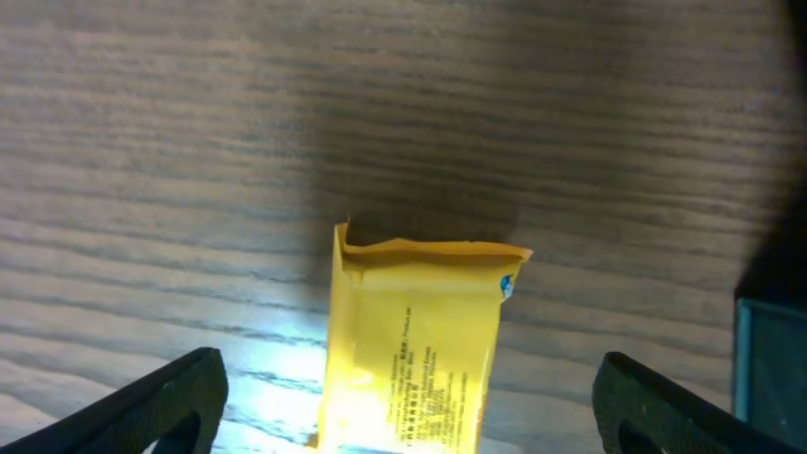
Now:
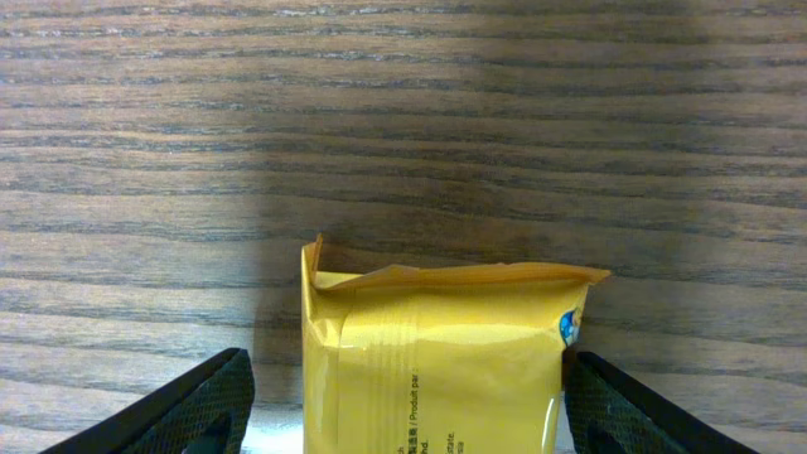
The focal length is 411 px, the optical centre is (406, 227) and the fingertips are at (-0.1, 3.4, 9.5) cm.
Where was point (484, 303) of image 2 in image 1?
[455, 268]
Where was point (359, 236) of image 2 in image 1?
[374, 224]
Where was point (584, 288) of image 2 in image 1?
[518, 263]
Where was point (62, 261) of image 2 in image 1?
[153, 225]
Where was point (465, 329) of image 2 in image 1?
[442, 282]
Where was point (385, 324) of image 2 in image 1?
[389, 277]
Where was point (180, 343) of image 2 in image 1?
[234, 291]
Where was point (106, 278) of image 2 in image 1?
[185, 240]
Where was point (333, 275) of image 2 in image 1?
[359, 244]
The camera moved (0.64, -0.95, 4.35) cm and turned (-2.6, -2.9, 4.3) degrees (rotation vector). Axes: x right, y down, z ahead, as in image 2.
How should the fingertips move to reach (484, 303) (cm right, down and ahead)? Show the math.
In image 1: (455, 268)
Lens distortion: small
Corrected for the turn = (455, 268) rotated by (2.6, 2.9, -4.3) degrees = (478, 245)
Disparity in y = 245 − 303 = -58 px
Pixels from centre = 245 − 227 = 18 px
Depth = (focal length × move down − pixels from centre × move ahead) ÷ disparity = (411 × (-0.95) − 18 × 4.35) ÷ (-58) = (-390.45 − 78.3) ÷ (-58) = -468.75 ÷ (-58) = 8.1 cm
Right of the camera = (x − centre x) × depth ÷ focal length = (484 − 406) × 8.1 ÷ 411 = 1.5 cm
Down from the camera = (y − centre y) × depth ÷ focal length = (303 − 227) × 8.1 ÷ 411 = 1.5 cm
From the fingertips = (right, down, depth) − fingertips = (1.5, 1.5, 8.1) − (-0.1, 3.4, 9.5) = (1.6, -1.9, -1.4) cm
Between the fingers? no
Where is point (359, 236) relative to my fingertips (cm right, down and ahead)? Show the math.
In image 1: (374, 224)
Lens distortion: small
Corrected for the turn = (374, 224) rotated by (2.6, 2.9, -4.3) degrees = (394, 207)
Disparity in x = 394 − 359 = 35 px
Pixels from centre = 394 − 406 = -12 px
Depth = (focal length × move right − pixels from centre × move ahead) ÷ disparity = (411 × 0.64 − (-12) × 4.35) ÷ 35 = (263.04 − (-52.2)) ÷ 35 = 315.24 ÷ 35 = 9.0 cm
Right of the camera = (x − centre x) × depth ÷ focal length = (359 − 406) × 9.0 ÷ 411 = -1.0 cm
Down from the camera = (y − centre y) × depth ÷ focal length = (236 − 227) × 9.0 ÷ 411 = 0.2 cm
From the fingertips = (right, down, depth) − fingertips = (-1.0, 0.2, 9.0) − (-0.1, 3.4, 9.5) = (-0.9, -3.2, -0.5) cm
Between the fingers? no
